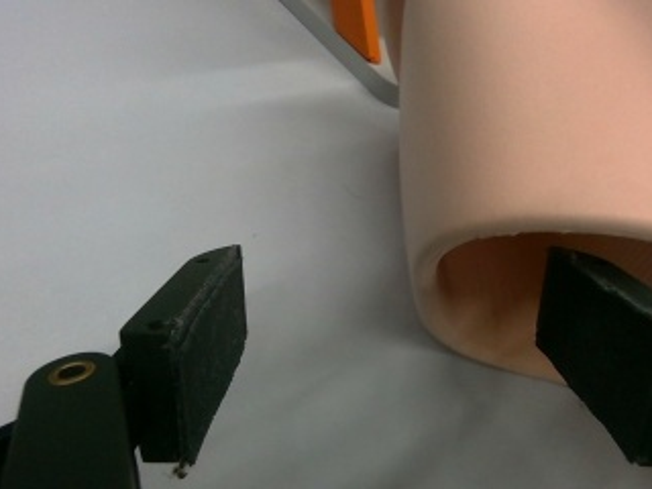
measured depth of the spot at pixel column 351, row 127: 20.5 centimeters
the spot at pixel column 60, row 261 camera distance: 14.0 centimeters
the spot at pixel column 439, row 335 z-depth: 12.5 centimeters
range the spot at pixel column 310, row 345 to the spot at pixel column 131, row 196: 8.5 centimeters
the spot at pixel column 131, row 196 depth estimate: 16.1 centimeters
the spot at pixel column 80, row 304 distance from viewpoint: 13.1 centimeters
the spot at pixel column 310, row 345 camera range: 13.2 centimeters
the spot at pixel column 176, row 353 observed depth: 6.3 centimeters
